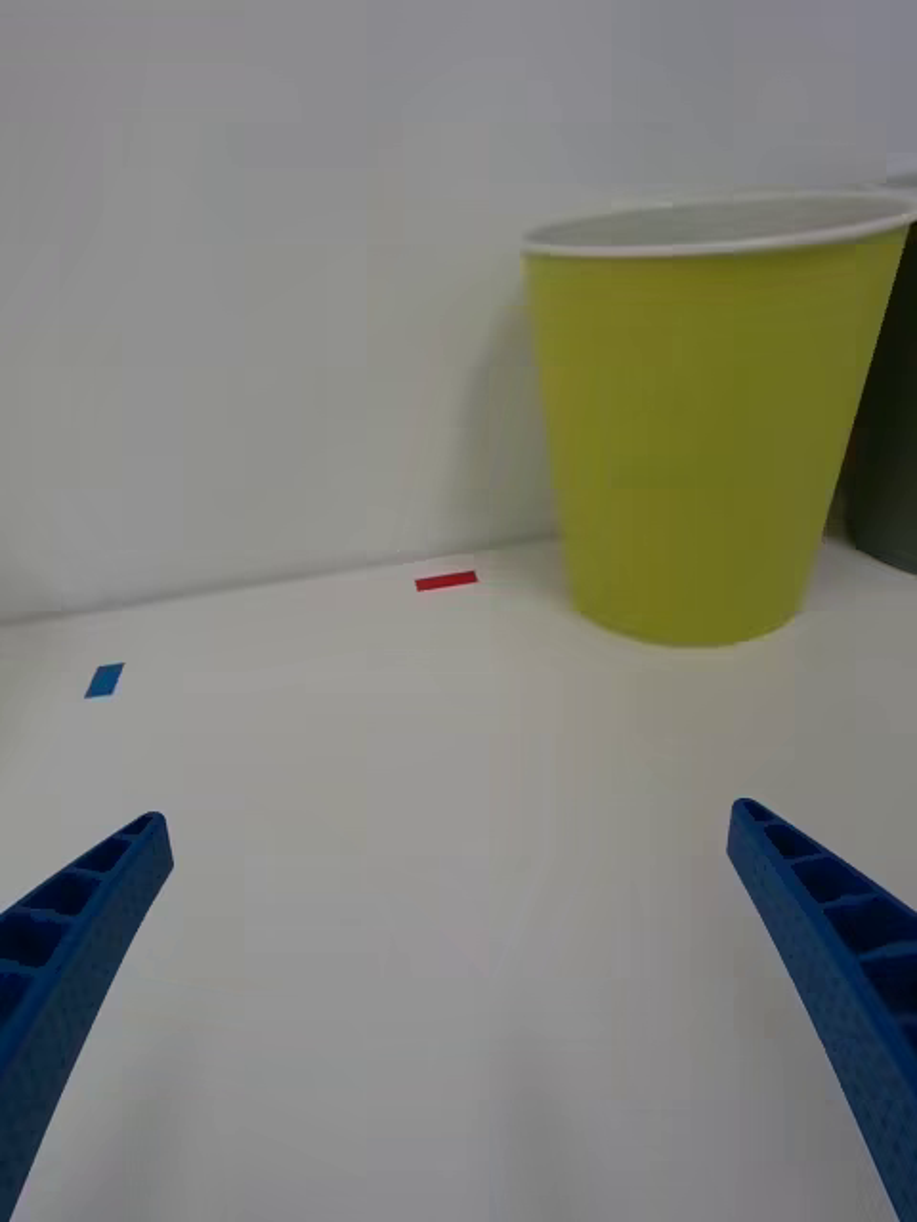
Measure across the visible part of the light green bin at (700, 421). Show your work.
Actual size ~ 28.1 cm
Edge pixels: (716, 201), (760, 634)
Apparent size = sqrt((760 - 716)**2 + (634 - 201)**2) = 435 px
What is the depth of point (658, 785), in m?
0.374
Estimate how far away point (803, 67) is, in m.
0.457
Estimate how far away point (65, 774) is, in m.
0.437
